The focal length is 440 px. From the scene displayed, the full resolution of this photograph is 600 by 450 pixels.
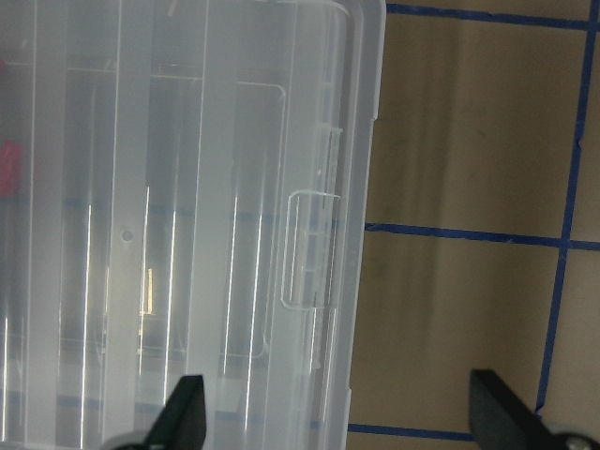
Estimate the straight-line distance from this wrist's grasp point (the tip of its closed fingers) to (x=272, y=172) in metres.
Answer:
0.320

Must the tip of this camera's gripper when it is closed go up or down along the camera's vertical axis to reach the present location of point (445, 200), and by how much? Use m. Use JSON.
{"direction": "up", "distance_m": 0.085}

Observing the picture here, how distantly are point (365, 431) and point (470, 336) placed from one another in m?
0.166

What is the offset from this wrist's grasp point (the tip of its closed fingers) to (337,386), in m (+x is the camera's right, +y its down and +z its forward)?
(0.015, 0.065, 0.170)

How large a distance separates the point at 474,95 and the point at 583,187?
0.160m

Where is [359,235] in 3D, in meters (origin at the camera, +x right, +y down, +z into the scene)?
(0.042, 0.008, 0.315)

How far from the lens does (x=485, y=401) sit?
13.3cm

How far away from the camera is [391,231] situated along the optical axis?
19.33 inches

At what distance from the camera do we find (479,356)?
19.80 inches

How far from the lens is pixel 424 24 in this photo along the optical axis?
18.54 inches

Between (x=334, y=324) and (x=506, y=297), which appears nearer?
(x=334, y=324)

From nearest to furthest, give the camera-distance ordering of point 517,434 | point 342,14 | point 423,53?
point 517,434
point 342,14
point 423,53

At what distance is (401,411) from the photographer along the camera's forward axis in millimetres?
510

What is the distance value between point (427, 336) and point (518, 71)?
1.019 ft

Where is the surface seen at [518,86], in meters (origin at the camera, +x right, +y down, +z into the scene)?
(0.237, -0.151, 0.476)

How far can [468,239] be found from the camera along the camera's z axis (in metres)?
0.491

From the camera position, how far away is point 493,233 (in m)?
0.490

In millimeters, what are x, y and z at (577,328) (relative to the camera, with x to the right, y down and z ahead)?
(316, 119, 499)

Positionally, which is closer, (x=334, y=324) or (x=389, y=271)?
(x=334, y=324)

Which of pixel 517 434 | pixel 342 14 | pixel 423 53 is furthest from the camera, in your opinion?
pixel 423 53

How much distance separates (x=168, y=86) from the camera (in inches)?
17.67

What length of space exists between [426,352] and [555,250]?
7.30 inches

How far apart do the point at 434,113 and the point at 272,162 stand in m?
0.187

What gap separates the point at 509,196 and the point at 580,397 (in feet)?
0.831

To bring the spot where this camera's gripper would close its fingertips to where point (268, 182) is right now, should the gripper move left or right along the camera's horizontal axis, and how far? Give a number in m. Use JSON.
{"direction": "left", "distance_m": 0.047}

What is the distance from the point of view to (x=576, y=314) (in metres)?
0.497

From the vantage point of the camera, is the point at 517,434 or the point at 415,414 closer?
the point at 517,434
